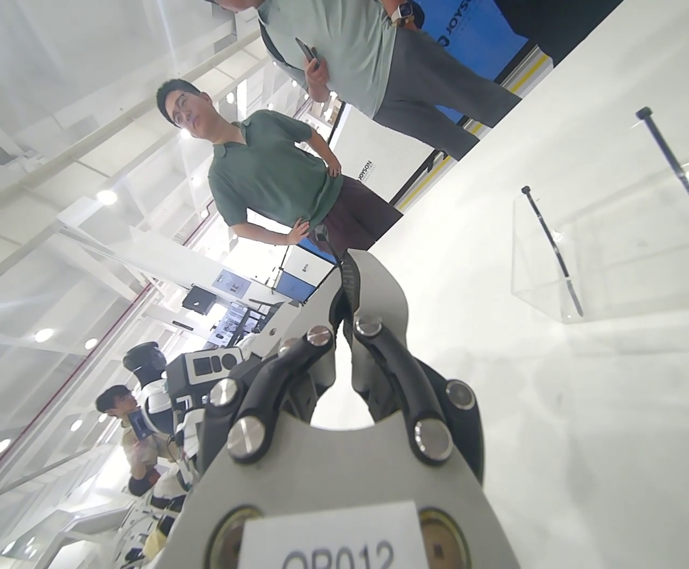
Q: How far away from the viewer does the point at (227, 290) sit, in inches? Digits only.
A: 136.3
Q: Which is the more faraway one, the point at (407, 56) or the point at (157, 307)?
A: point at (157, 307)
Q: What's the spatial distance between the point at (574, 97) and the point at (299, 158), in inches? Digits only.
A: 36.8
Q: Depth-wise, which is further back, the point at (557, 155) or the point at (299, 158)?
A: point at (299, 158)
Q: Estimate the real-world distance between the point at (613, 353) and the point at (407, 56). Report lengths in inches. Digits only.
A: 41.7
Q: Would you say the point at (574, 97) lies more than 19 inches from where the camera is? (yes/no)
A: no
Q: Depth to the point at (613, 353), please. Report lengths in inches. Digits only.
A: 5.2
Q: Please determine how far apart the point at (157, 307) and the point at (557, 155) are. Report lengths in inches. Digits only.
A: 207.6
